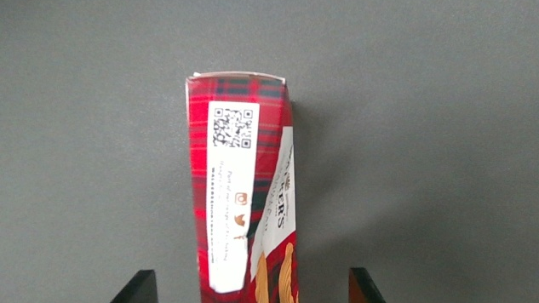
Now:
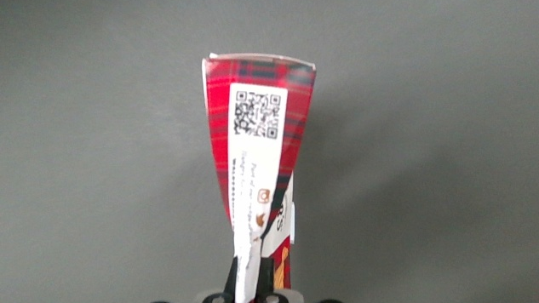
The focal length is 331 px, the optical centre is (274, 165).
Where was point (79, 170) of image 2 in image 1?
[9, 178]
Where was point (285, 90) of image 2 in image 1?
moved
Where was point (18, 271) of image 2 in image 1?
out of view
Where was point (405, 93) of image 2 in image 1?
[419, 81]
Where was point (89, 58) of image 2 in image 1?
[24, 39]
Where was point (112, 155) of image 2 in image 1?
[50, 160]
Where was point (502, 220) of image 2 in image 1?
out of view
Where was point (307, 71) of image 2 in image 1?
moved
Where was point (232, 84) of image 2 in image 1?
moved
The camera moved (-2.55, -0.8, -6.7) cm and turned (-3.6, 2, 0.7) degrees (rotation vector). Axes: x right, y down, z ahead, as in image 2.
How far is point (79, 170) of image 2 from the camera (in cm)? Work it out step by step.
Match in image 1: (9, 178)
Lens distortion: small
Without the rotation = (9, 178) rotated by (3.6, -2, -0.7) degrees = (-10, 161)
Disparity in x = -10 − 79 = -89 px
Pixels from centre = -10 − 274 = -284 px
Depth = (focal length × move right − pixels from centre × move ahead) ÷ disparity = (331 × (-2.55) − (-284) × (-6.7)) ÷ (-89) = (-844.05 − 1902.8) ÷ (-89) = -2746.85 ÷ (-89) = 30.9 cm
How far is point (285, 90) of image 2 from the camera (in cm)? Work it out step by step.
Match in image 1: it moved, so can't triangulate
Estimated depth ≈ 11.2 cm
